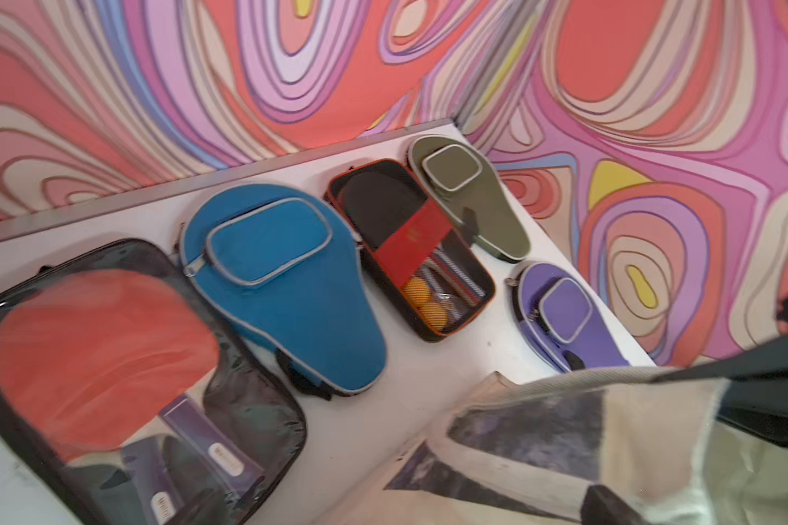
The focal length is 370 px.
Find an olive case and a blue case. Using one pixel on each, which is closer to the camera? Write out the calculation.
Olive case: pixel (470, 197), depth ≈ 68.4 cm
Blue case: pixel (283, 282), depth ≈ 43.1 cm
Compare the depths: 43.1 < 68.4
Answer: blue case
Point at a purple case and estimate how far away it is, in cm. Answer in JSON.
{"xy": [567, 321], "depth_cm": 61.6}
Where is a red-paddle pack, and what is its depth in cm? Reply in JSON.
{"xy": [113, 379], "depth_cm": 32.4}
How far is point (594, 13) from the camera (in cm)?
62.7
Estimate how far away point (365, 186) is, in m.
0.564
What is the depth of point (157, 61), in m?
0.371
